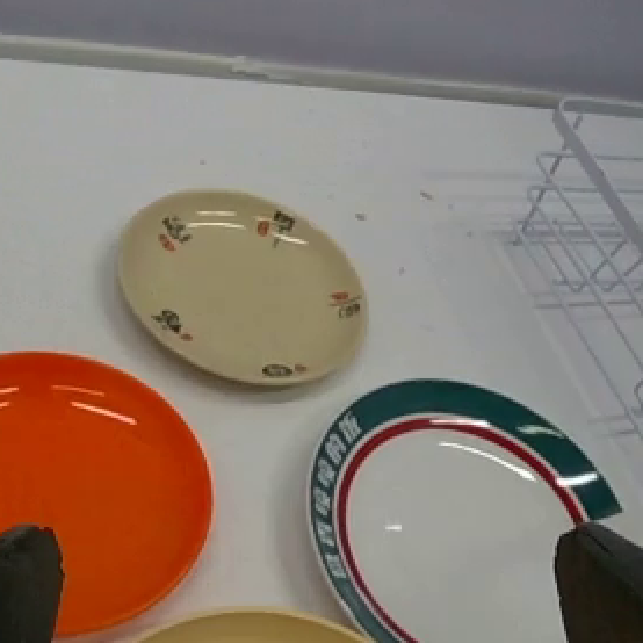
Q: Seen from the wrist camera, is moving the orange-red plate @ (19, 437) toward the tan plate @ (230, 279) a move to the right or to the left?
A. left
B. right
A: B
Q: Based on the photo, is the tan plate @ (230, 279) too wide to grip with fingers that open to 19 centimeters?
A. Yes
B. No
A: B
Q: In the photo, compared with the tan plate @ (230, 279), is the orange-red plate @ (19, 437) down or up?
A. down
B. up
A: A
